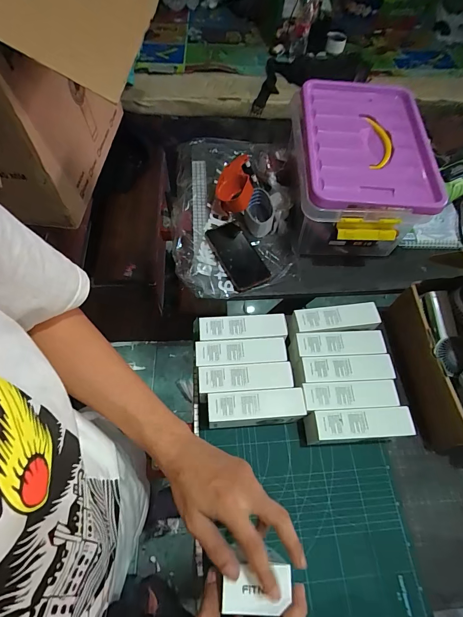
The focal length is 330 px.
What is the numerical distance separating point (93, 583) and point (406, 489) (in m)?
0.459

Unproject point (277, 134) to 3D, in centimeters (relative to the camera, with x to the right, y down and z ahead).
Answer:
(18.5, -69.8, 133.2)

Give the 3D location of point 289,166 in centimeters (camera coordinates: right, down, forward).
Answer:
(13.3, -32.9, 77.0)

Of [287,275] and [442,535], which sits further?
[287,275]

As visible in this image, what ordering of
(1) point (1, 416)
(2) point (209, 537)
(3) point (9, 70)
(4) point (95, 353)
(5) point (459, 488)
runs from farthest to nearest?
(3) point (9, 70) → (5) point (459, 488) → (4) point (95, 353) → (2) point (209, 537) → (1) point (1, 416)

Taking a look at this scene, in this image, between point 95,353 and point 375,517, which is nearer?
point 95,353

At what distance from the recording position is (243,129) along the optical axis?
1.338 meters

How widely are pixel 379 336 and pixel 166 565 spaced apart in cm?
116.1

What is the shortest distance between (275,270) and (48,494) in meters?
0.560

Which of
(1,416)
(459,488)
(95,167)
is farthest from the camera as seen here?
(95,167)

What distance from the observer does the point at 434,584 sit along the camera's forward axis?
461 millimetres

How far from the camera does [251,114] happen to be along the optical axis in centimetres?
127.1

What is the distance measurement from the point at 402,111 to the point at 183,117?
889 millimetres

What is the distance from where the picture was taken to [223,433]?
0.534 meters

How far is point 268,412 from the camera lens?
19.16 inches

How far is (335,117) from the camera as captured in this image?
0.687m

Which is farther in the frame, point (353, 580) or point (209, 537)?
point (353, 580)

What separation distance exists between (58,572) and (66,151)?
0.839 m

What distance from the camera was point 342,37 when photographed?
1372 millimetres

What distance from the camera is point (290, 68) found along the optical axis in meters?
1.365

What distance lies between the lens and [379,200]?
0.575 m

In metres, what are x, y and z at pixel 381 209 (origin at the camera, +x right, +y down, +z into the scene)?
(0.259, -0.171, 0.577)

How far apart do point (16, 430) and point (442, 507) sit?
0.593m
